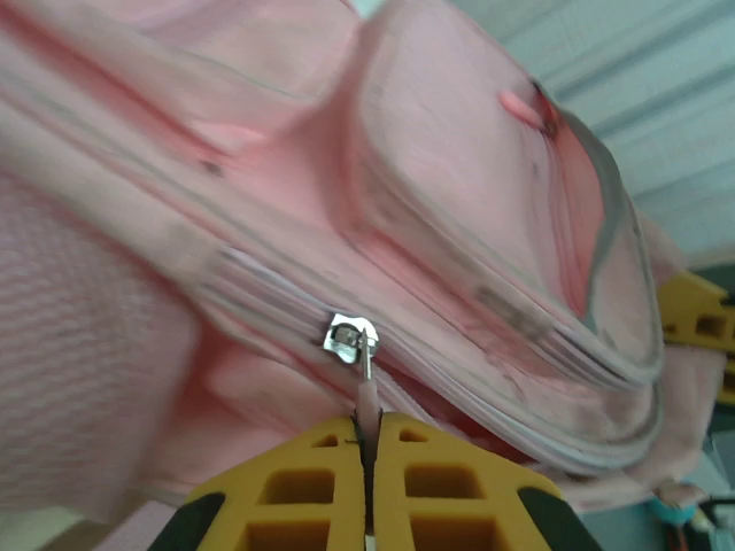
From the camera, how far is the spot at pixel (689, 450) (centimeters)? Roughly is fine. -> I'd say 14 cm.
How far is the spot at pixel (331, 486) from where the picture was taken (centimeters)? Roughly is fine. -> 7 cm.
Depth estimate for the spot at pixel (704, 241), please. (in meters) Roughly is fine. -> The depth is 0.64 m.
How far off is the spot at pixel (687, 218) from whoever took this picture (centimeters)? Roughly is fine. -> I'd estimate 64 cm.
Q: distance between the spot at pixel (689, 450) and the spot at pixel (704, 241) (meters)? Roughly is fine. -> About 0.64 m.
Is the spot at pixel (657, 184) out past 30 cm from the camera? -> yes
